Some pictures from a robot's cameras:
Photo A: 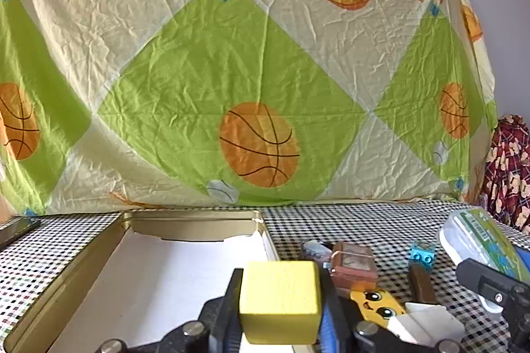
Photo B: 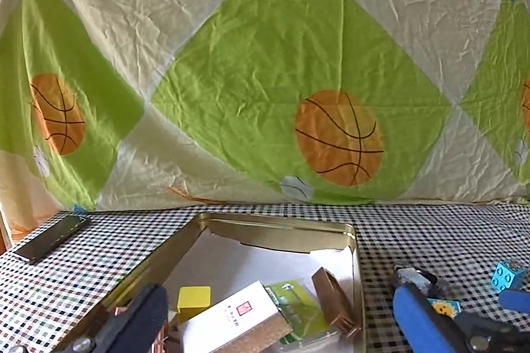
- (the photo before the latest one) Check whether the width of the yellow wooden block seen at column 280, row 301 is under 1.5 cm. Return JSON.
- {"value": false}
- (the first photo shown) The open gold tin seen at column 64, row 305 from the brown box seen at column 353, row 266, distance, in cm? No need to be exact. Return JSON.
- {"value_cm": 26}
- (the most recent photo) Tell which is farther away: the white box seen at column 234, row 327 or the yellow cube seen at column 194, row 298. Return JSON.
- {"value": "yellow cube"}
